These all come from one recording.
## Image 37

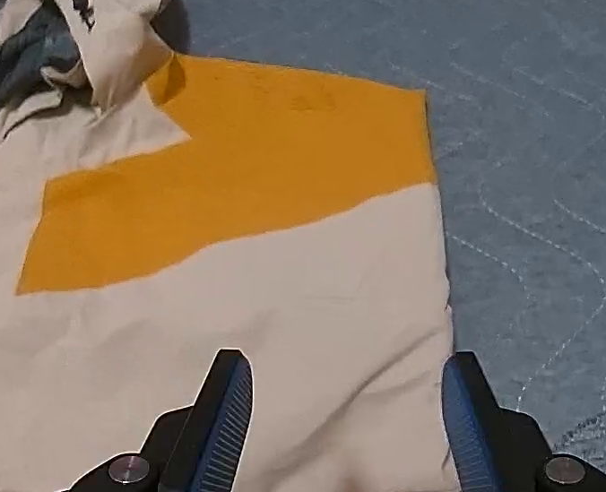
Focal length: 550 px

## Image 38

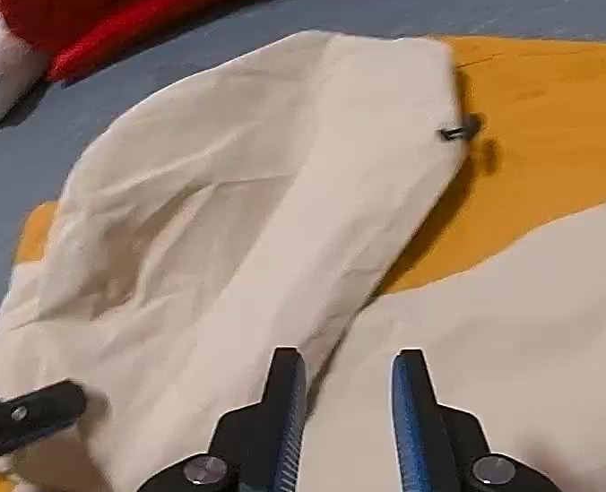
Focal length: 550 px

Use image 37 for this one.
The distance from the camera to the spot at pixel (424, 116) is 14.3 inches.
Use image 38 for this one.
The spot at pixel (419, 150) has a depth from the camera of 12.2 inches.
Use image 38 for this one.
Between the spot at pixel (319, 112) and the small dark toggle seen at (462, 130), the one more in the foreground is the small dark toggle seen at (462, 130).
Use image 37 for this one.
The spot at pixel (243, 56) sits 17.1 inches from the camera.
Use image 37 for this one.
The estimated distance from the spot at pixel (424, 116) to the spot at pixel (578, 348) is 7.2 inches.
